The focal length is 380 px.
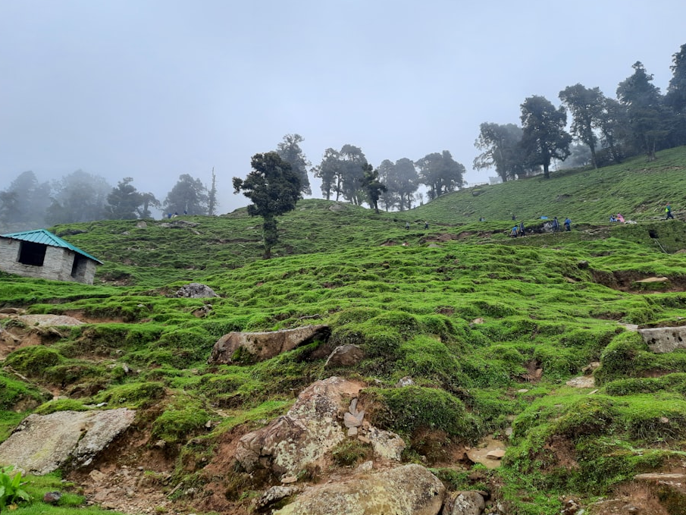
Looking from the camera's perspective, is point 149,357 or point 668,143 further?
point 668,143

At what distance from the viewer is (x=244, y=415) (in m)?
8.89

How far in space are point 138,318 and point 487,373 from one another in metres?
15.3

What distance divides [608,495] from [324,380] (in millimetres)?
5645

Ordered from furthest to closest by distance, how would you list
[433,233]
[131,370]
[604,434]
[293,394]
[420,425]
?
[433,233], [131,370], [293,394], [420,425], [604,434]

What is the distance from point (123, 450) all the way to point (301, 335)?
5506 mm

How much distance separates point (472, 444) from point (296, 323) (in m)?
7.78

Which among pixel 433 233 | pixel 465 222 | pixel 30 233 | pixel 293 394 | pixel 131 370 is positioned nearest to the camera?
pixel 293 394

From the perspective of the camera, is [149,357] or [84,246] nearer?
[149,357]

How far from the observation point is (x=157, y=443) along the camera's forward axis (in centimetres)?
809

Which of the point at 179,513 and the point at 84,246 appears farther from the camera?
the point at 84,246

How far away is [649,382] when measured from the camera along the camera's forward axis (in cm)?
778

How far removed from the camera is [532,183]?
75.8 metres

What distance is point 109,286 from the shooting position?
31.7 meters

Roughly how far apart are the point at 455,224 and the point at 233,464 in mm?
55032

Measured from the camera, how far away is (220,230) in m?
56.2

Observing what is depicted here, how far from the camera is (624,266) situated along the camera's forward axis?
70.4 ft

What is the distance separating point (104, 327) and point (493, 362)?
13989 mm

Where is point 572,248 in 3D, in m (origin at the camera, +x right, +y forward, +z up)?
(17.96, 29.63, 0.68)

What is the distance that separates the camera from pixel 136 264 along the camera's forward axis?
133 ft

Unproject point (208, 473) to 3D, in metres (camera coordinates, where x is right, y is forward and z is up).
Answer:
(-2.62, 7.26, -4.20)

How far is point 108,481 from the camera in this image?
285 inches

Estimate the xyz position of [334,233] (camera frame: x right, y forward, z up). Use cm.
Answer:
(-119, 5357, 326)
